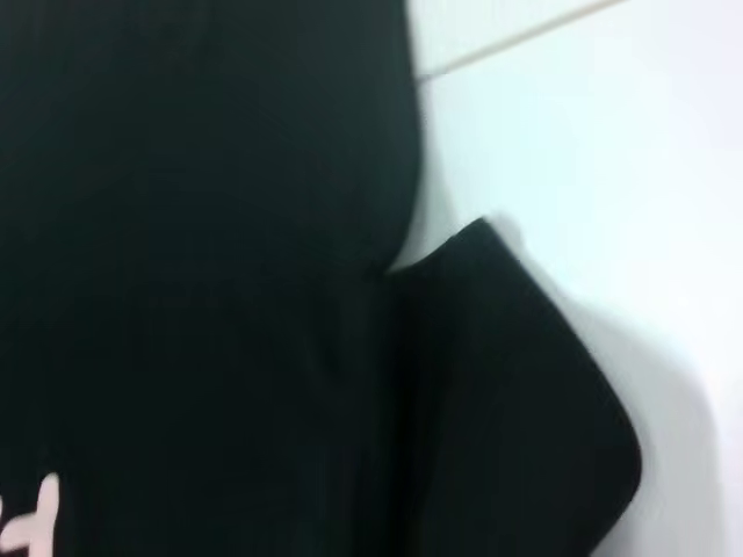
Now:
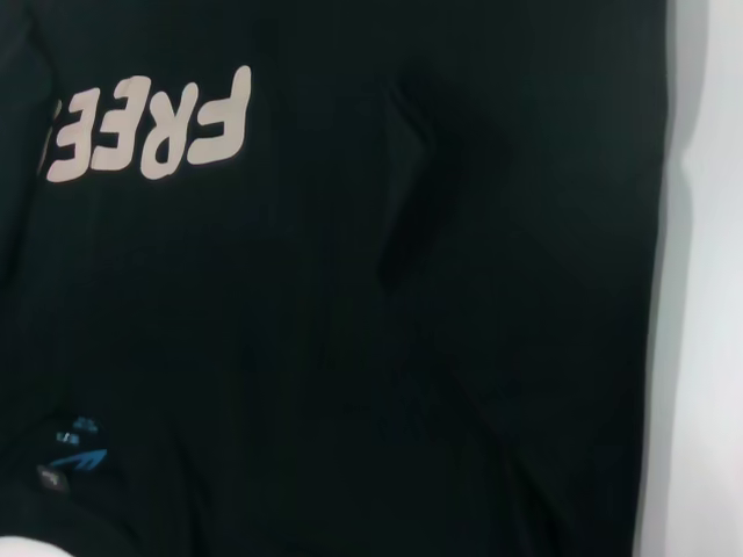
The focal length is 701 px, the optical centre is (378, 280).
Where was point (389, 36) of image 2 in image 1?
[204, 435]
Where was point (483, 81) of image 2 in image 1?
[303, 483]
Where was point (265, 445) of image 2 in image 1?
out of view
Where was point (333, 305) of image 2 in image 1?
out of view
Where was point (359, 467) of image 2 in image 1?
out of view
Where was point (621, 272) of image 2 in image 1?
out of view
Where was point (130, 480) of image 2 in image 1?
out of view
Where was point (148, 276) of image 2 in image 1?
out of view
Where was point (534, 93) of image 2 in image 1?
[355, 494]
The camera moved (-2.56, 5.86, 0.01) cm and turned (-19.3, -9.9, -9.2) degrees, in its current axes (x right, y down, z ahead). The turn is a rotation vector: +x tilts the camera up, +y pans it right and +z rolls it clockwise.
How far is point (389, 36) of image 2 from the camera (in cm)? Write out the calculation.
In image 1: (204, 435)
Lens distortion: small
Without the rotation = (204, 435) rotated by (19.3, 9.9, 9.2) degrees = (327, 176)
Disparity in y = 176 - 36 = 140 px
Pixels from centre = 176 - 280 = -104 px
Depth = (focal length * move down - pixels from centre * move ahead) / disparity = (701 * 5.86 - (-104) * 0.01) / 140 = (4107.86 - (-1.04)) / 140 = 4108.9 / 140 = 29.3 cm
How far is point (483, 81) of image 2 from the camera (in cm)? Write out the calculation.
In image 1: (303, 483)
Lens distortion: small
Without the rotation = (303, 483) rotated by (19.3, 9.9, 9.2) degrees = (414, 237)
Disparity in y = 237 - 81 = 156 px
Pixels from centre = 237 - 280 = -43 px
Depth = (focal length * move down - pixels from centre * move ahead) / disparity = (701 * 5.86 - (-43) * 0.01) / 156 = (4107.86 - (-0.43)) / 156 = 4108.29 / 156 = 26.3 cm
